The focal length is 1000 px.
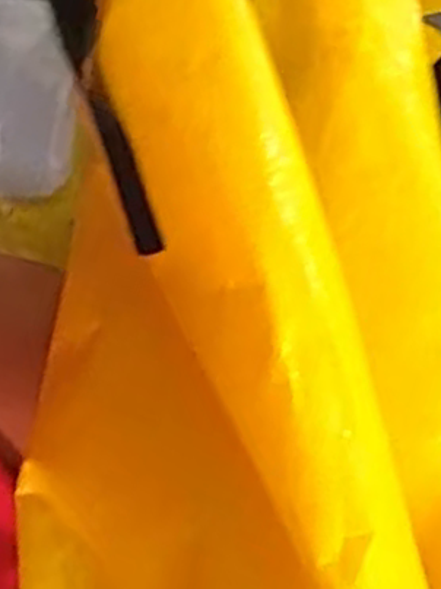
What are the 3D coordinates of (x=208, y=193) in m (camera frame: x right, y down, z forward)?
(-0.004, -0.031, 0.301)

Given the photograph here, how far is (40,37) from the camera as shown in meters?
1.023

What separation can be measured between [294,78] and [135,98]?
53mm

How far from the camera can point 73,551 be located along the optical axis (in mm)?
403

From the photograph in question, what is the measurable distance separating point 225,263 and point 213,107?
1.86 inches

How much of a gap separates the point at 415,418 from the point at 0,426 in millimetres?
212

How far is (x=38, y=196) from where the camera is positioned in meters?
0.976

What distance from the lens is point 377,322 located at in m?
0.323

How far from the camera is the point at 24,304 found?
0.494 meters

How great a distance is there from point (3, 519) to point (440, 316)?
235mm

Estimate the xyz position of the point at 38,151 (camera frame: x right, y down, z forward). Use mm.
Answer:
(-184, -145, 995)

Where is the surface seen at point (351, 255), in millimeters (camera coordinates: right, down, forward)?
(42, -13, 320)

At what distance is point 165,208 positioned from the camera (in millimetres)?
322

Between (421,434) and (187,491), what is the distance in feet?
0.268

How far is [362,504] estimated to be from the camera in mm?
290

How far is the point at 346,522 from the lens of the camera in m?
0.289

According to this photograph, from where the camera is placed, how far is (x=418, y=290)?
0.320 metres

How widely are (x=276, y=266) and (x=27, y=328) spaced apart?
223 millimetres
